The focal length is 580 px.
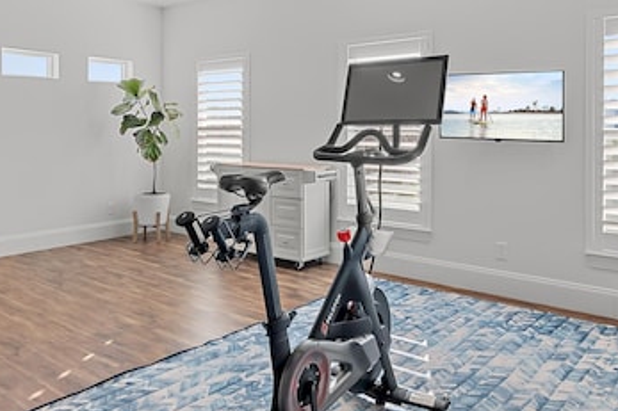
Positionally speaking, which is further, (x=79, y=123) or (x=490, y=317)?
(x=79, y=123)

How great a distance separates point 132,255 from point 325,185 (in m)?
2.09

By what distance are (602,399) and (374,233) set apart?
53.3 inches

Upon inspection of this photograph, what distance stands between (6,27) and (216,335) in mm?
4022

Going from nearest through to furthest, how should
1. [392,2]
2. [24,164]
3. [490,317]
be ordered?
[490,317], [392,2], [24,164]

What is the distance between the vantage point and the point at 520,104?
429 centimetres

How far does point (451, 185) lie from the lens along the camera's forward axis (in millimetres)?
4778

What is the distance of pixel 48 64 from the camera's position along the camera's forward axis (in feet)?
19.9

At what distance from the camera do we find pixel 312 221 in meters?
5.42

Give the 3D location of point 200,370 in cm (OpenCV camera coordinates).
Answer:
(-58, 87, 315)

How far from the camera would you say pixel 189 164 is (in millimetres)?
6922

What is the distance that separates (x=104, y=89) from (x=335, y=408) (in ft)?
16.5

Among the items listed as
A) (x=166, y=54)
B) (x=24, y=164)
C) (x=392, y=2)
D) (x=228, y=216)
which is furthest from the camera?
(x=166, y=54)

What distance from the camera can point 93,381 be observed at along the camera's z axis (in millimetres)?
3008

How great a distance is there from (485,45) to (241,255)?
3255 mm

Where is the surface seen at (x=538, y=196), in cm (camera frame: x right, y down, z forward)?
(167, -8, 435)

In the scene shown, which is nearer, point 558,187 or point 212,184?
point 558,187

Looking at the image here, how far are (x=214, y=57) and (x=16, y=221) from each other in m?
2.72

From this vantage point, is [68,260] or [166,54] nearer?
[68,260]

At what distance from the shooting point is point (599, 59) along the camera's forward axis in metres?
3.96

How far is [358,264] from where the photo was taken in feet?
8.34

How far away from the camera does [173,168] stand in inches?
281

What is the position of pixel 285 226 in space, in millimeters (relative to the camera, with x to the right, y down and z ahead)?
(-223, 185, 5448)
